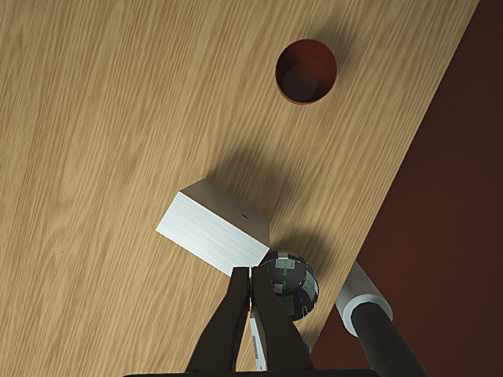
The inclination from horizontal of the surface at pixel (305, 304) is 84 deg.
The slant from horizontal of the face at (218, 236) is 0 deg.
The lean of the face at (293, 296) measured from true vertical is 22 deg.
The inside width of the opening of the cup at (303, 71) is 9 cm.
